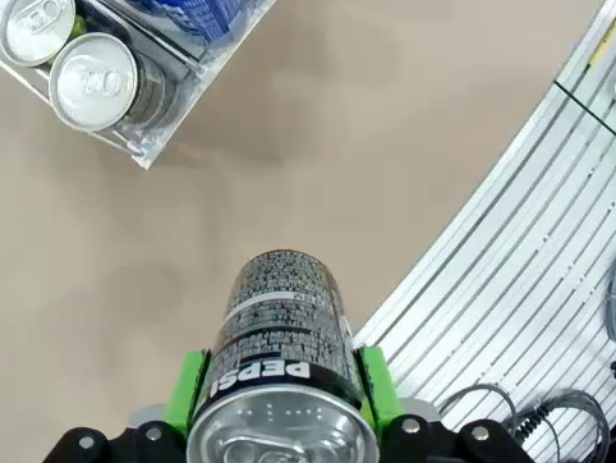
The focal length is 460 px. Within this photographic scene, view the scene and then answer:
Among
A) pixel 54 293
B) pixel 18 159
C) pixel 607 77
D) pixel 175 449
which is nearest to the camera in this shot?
pixel 175 449

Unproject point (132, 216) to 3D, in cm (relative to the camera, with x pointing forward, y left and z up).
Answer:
(35.5, 14.3, 1.2)

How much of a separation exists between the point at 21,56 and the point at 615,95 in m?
0.619

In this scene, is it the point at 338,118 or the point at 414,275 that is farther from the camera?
the point at 414,275

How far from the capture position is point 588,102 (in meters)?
0.483

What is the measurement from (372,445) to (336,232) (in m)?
0.269

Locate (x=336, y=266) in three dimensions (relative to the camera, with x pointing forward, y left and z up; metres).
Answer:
(0.372, -0.023, -0.028)

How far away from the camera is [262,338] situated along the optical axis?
0.402 ft

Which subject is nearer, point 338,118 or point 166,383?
point 338,118

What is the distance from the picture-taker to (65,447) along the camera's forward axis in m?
0.090

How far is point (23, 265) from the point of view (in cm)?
35.8

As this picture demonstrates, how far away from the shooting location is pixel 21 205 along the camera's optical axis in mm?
347

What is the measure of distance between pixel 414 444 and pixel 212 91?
0.304m

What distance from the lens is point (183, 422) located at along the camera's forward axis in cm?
10.6

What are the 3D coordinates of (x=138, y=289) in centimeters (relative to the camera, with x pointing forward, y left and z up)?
(36.8, 14.3, -4.9)

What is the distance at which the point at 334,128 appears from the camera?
1.147 ft

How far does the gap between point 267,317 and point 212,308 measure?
0.253m

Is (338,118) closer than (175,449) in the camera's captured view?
No

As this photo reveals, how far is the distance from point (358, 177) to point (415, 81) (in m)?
0.090

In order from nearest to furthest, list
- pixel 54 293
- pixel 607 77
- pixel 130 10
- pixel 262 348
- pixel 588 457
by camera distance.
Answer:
pixel 262 348, pixel 130 10, pixel 54 293, pixel 607 77, pixel 588 457

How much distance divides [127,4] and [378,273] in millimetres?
298

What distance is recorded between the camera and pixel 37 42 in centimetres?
20.8

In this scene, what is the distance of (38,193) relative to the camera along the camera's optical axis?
0.346m
